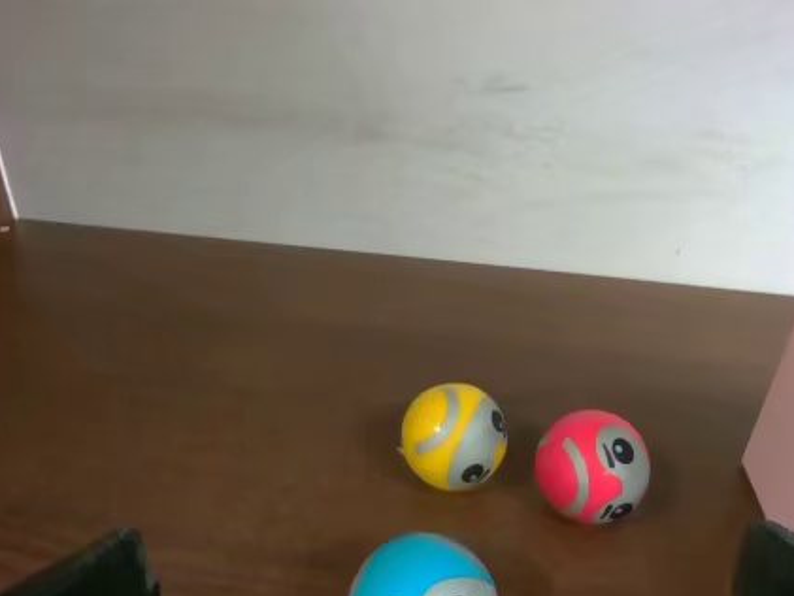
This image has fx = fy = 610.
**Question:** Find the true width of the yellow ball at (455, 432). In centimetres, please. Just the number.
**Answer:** 5.7

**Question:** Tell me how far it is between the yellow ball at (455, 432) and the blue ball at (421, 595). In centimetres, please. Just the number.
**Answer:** 11.0

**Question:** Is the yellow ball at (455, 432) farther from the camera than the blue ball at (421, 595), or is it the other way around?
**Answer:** yellow ball

